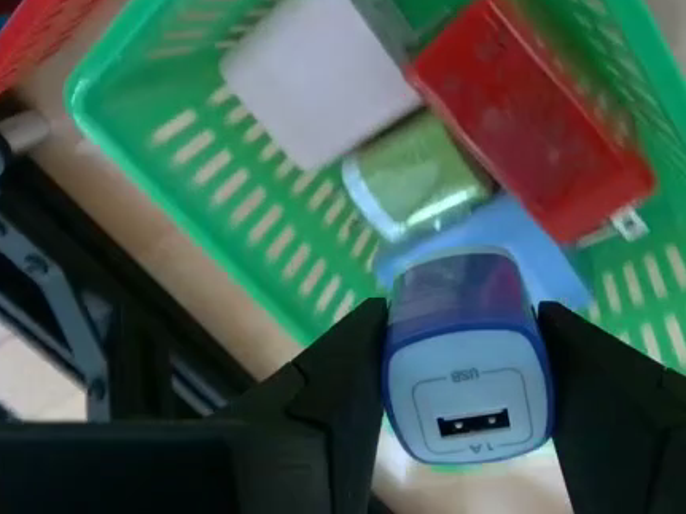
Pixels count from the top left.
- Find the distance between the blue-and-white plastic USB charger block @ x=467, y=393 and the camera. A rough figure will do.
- 8 centimeters
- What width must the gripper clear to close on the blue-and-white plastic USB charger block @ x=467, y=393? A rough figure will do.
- 3 centimeters
